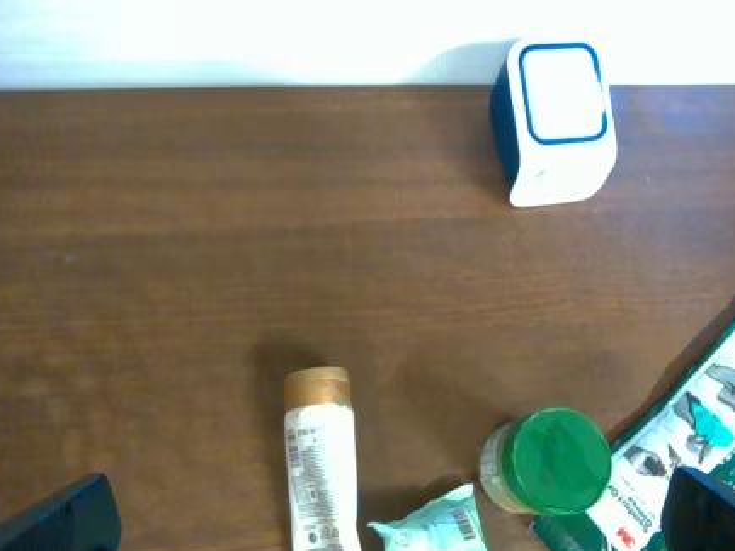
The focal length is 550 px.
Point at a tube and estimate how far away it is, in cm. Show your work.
Pixel: (308, 434)
Endpoints: (290, 495), (356, 488)
Span in the image = √((356 - 290)² + (495 - 488)²) = 66 px
Physical span ≈ 4.6 cm
Distance = focal length × physical span / span in the image = 550 × 4.6 / 66 = 38.3 cm
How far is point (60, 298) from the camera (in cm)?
42.9
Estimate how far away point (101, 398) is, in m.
0.407
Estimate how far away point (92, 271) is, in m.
0.440
